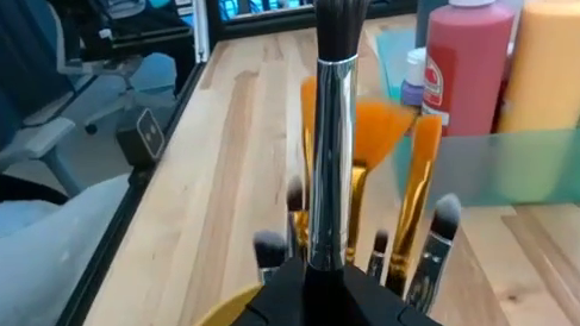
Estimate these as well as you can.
(1) Guess how far the silver ferrule at (335, 89) is from the lens. No need to be exact. Tell me briefly.
Solution: Roughly 8cm from the viewpoint.
(2) Can u tell how long the silver ferrule at (335, 89) is
No need to be exact. Tell me briefly.
Solution: Around 5cm long.
